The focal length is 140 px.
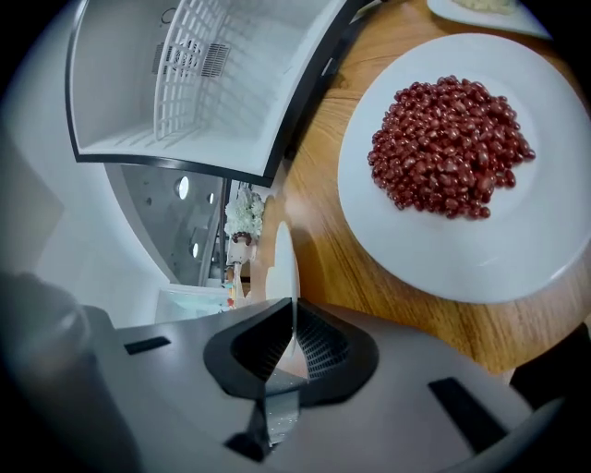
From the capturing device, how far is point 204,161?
196 millimetres

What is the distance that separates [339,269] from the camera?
11.0 cm

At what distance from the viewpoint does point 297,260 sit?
0.580 ft

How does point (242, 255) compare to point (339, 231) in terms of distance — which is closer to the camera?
point (339, 231)

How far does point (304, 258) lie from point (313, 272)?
2.5 centimetres

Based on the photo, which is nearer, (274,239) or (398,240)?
(398,240)

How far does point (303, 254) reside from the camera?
0.167 metres

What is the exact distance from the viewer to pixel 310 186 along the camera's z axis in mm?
174

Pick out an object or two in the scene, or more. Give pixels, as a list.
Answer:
- beans [449, 148]

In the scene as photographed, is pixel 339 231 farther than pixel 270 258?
No

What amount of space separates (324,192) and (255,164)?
155mm

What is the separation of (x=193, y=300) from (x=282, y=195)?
4.020 m

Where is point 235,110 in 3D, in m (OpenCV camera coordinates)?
(-0.157, -0.319, 0.282)

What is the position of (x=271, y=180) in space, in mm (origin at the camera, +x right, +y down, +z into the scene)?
(-45, -96, 251)

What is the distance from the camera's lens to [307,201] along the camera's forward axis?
0.585ft

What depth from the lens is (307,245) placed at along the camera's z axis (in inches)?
6.33

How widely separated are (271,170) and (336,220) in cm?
16.9

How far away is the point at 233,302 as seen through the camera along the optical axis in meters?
1.245
